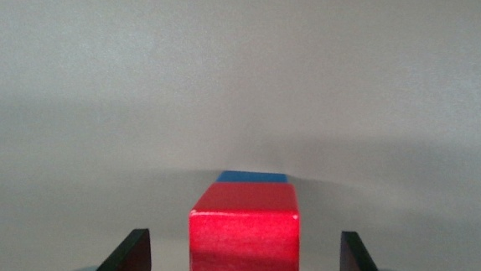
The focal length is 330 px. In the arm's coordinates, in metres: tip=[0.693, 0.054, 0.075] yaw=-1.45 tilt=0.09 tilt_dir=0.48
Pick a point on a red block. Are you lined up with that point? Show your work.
Red block: at (244, 258)
Going straight down, the gripper lands at: (248, 239)
Gap right in the picture ≈ 0.000 m
Gap up in the picture ≈ -0.002 m
Picture right, in the arm's axes = (cos(yaw), sin(yaw)) = (cos(-1.45), sin(-1.45)) = (0.121, -0.993)
Picture up, in the arm's axes = (-sin(yaw), cos(yaw)) = (0.993, 0.121)
Move = gap right * picture right + gap up * picture up = 0.000 * (0.121, -0.993) + (-0.002) * (0.993, 0.121) = (-0.002, 0.000) m
New position = tip + move = (0.693, 0.054) + (-0.002, 0.000) = (0.691, 0.054) m
Length of the move = sqrt((-0.002)^2 + 0.000^2) = 0.002 m
Lined up (within 0.02 m)? 0.002 < 0.02, so yes
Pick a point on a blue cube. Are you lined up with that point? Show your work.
Blue cube: at (251, 177)
Going straight down, the gripper lands at: (248, 239)
Gap right in the picture ≈ -0.003 m
Gap up in the picture ≈ 0.017 m
Picture right, in the arm's axes = (cos(yaw), sin(yaw)) = (cos(-1.45), sin(-1.45)) = (0.121, -0.993)
Picture up, in the arm's axes = (-sin(yaw), cos(yaw)) = (0.993, 0.121)
Move = gap right * picture right + gap up * picture up = -0.003 * (0.121, -0.993) + 0.017 * (0.993, 0.121) = (0.017, 0.005) m
New position = tip + move = (0.693, 0.054) + (0.017, 0.005) = (0.710, 0.059) m
Length of the move = sqrt(0.017^2 + 0.005^2) = 0.018 m
Lined up (within 0.02 m)? 0.018 < 0.02, so yes
